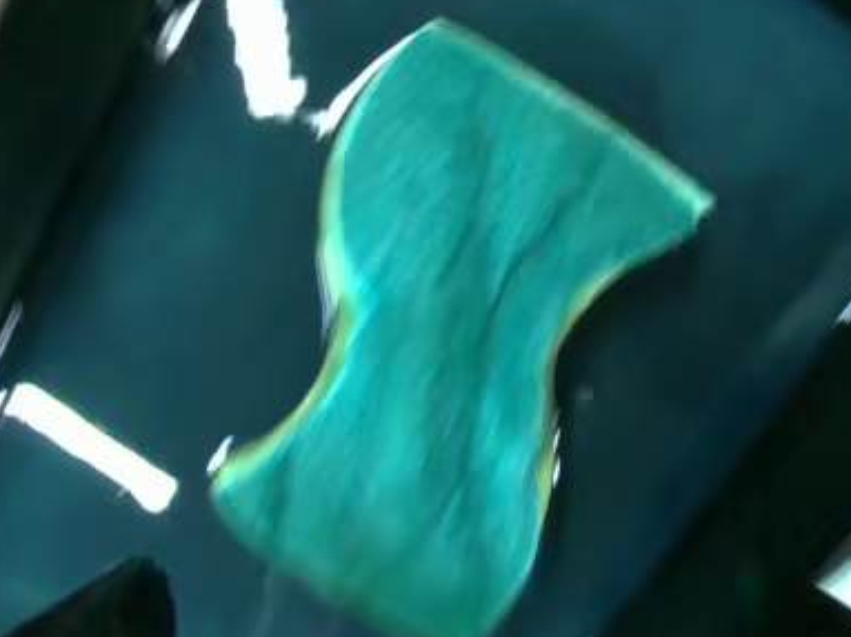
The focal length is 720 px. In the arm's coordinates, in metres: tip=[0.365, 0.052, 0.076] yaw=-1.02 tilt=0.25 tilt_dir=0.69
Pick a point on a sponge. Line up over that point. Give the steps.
Sponge: at (452, 318)
Where the gripper would land: (456, 450)
Error right in the image ≈ -0.001 m
Error up in the image ≈ 0.027 m
Image right, in the arm's axes = (cos(yaw), sin(yaw)) = (cos(-1.02), sin(-1.02)) = (0.523, -0.852)
Image up, in the arm's axes = (-sin(yaw), cos(yaw)) = (0.852, 0.523)
Move = error right × image right + error up × image up = -0.001 × (0.523, -0.852) + 0.027 × (0.852, 0.523) = (0.022, 0.015) m
Target = tip + move = (0.365, 0.052) + (0.022, 0.015) = (0.387, 0.067) m
Length of the move = √(0.022² + 0.015²) = 0.027 m
Lined up before the move (within 0.02 m)? 0.027 ≥ 0.02, so no
